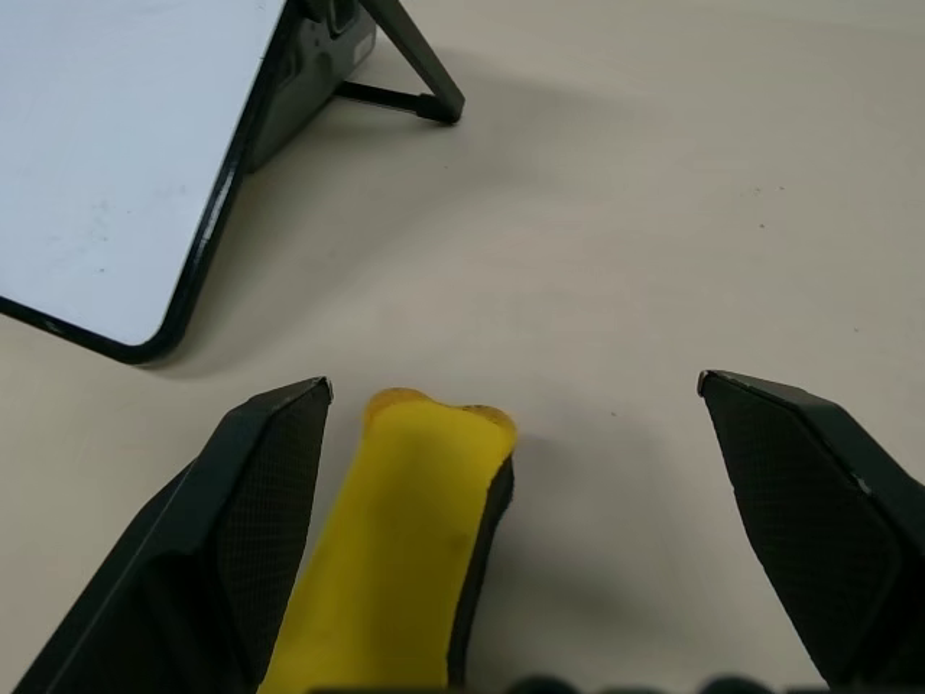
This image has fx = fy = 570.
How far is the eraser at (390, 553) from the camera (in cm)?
12.3
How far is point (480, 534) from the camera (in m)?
0.120
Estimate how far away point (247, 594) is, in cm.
6.7
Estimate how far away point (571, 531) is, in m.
0.131
